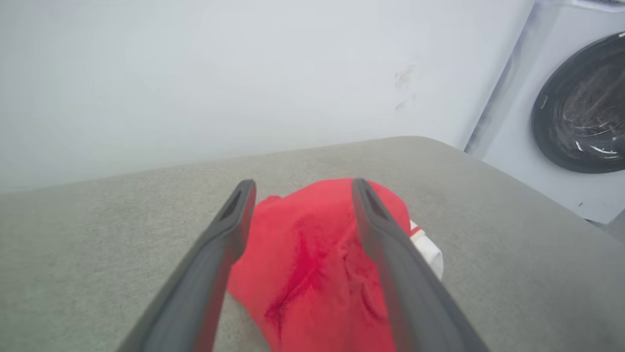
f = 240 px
the garment at (305, 266) z-depth: 0.17 m
the spot at (462, 109) z-depth: 0.95 m
the spot at (315, 125) z-depth: 0.67 m
the spot at (107, 85) z-depth: 0.42 m
